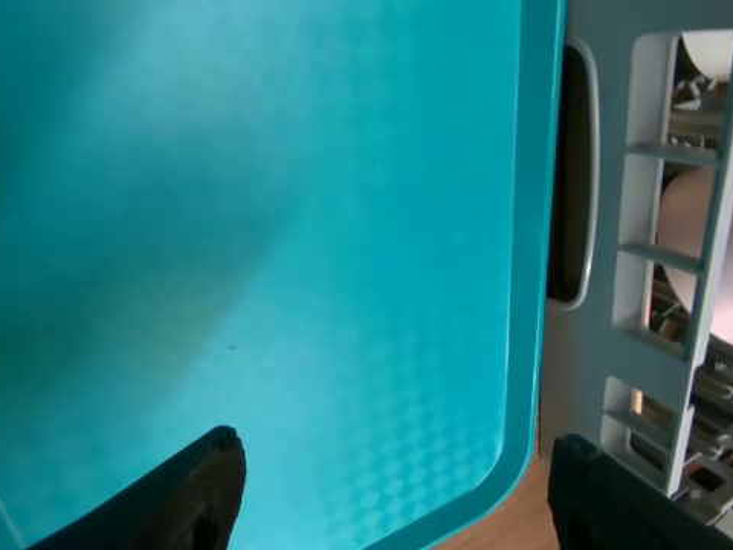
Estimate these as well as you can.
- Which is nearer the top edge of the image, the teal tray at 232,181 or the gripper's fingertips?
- The teal tray at 232,181 is closer to the top edge than the gripper's fingertips.
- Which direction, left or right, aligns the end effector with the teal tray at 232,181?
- Left, judging by the image.
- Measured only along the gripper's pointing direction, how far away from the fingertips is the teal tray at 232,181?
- Roughly 130 millimeters.
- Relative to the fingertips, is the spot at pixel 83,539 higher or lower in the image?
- In the image, the spot at pixel 83,539 appears lower than the fingertips.
